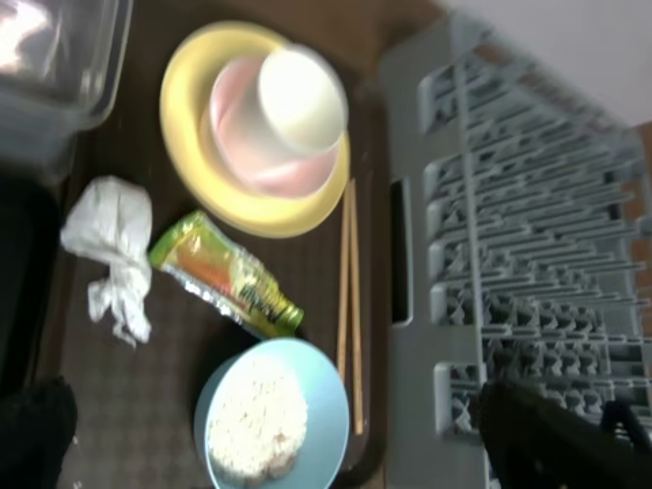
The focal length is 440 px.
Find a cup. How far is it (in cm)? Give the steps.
Location: (290, 113)
Opposite edges: (254, 79), (336, 144)
Span in pixels = sqrt((336 - 254)**2 + (144 - 79)**2) = 105 px
Actual span ~ 7.4 cm
Distance from the camera = focal length * actual span / span in pixels = 440 * 7.4 / 105 = 31.0 cm
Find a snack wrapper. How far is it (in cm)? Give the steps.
Location: (216, 269)
Opposite edges: (213, 304), (249, 253)
Span in pixels = sqrt((249 - 213)**2 + (304 - 253)**2) = 62 px
Actual span ~ 4.8 cm
Distance from the camera = focal length * actual span / span in pixels = 440 * 4.8 / 62 = 34.1 cm
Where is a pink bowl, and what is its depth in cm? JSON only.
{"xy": [292, 178], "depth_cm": 34.9}
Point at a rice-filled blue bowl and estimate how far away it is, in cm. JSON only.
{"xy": [302, 357], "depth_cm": 33.6}
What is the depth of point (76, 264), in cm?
29.1
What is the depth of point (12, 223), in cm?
27.4
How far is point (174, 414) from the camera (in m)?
0.31
